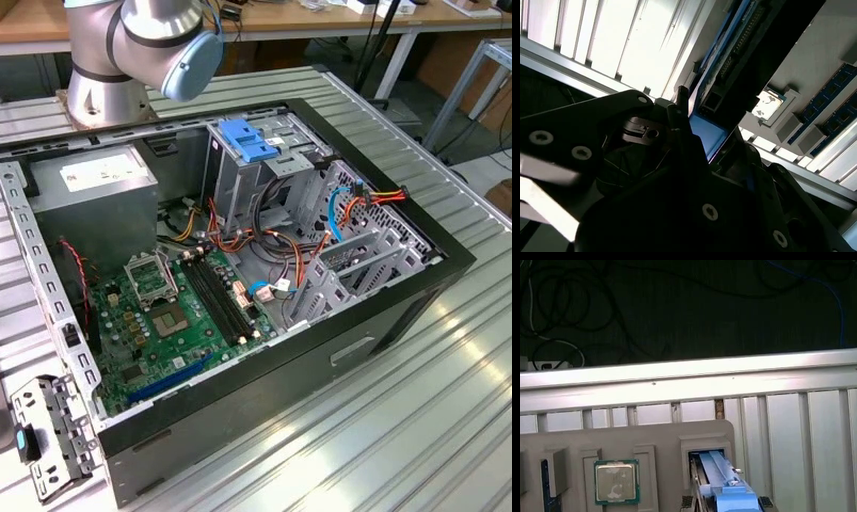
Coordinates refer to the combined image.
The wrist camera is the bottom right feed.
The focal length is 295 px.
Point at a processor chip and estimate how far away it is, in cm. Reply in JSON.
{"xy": [616, 482], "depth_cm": 23.9}
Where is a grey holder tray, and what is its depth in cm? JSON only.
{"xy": [667, 437], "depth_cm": 25.4}
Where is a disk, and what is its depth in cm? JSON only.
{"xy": [729, 511], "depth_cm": 11.3}
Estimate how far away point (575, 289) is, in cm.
108.9
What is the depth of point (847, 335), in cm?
114.9
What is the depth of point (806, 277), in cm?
113.6
